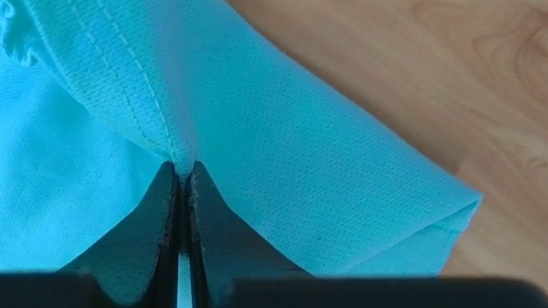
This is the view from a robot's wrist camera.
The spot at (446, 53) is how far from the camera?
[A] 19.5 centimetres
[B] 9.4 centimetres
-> [A] 19.5 centimetres
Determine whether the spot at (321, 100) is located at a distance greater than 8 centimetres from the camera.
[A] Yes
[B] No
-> [A] Yes
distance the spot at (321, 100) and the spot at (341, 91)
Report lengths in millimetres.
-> 9 millimetres
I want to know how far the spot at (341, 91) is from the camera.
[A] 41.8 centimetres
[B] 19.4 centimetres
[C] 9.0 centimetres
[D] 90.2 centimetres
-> [B] 19.4 centimetres
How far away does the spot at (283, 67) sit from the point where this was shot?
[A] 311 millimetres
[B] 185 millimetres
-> [B] 185 millimetres
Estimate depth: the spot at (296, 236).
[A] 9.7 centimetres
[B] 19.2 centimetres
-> [B] 19.2 centimetres
